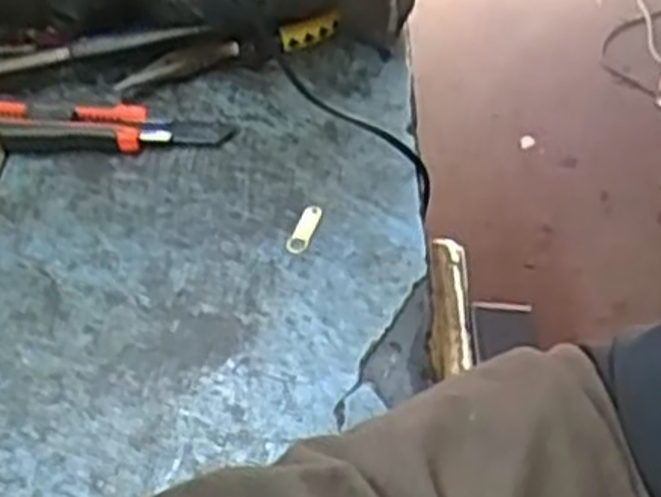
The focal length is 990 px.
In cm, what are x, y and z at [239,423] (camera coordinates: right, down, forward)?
(-4.2, 8.0, 44.7)

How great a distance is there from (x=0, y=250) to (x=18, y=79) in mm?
150

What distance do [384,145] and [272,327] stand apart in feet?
0.443

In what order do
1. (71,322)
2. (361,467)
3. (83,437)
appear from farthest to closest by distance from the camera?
(71,322) > (83,437) > (361,467)

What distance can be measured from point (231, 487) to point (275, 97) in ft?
1.102

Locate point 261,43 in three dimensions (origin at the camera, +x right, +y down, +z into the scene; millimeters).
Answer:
(-42, -126, 618)

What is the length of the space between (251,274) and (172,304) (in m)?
0.043

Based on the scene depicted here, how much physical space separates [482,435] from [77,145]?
34.1cm

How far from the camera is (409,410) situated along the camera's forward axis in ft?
1.147

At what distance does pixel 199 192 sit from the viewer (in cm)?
55.5

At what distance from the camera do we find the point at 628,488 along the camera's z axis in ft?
1.125

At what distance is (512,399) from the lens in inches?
14.14

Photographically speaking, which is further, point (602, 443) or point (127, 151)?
point (127, 151)

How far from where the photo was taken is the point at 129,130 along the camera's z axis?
58.4 centimetres

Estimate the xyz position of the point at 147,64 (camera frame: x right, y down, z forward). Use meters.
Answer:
(-0.115, -0.115, 0.628)

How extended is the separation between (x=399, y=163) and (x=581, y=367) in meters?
0.215

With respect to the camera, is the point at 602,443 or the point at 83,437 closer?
the point at 602,443

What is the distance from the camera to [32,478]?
0.430 m

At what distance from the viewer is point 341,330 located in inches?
18.82

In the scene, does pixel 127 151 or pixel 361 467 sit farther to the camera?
pixel 127 151

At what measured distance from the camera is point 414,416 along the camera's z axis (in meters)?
0.346

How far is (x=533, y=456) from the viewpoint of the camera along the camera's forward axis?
0.340m

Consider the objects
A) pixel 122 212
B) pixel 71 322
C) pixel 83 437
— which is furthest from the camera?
pixel 122 212
